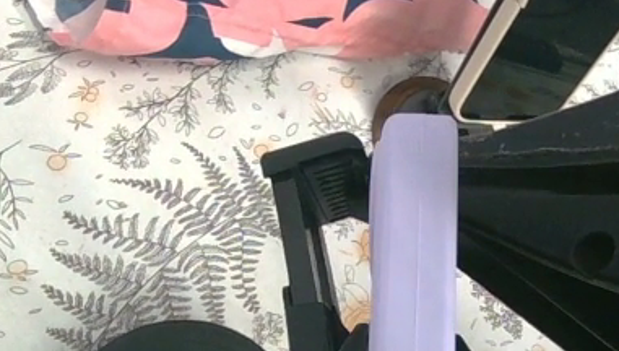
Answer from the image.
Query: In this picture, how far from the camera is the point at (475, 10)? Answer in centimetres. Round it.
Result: 45 centimetres.
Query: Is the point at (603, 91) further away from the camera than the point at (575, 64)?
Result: Yes.
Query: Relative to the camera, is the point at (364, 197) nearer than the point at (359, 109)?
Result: Yes.
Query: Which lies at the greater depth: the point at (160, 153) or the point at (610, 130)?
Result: The point at (160, 153).
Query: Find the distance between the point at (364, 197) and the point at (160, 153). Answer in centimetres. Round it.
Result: 23 centimetres.
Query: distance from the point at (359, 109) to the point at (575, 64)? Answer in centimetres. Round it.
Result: 14 centimetres.
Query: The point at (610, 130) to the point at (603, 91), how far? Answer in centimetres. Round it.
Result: 45 centimetres.
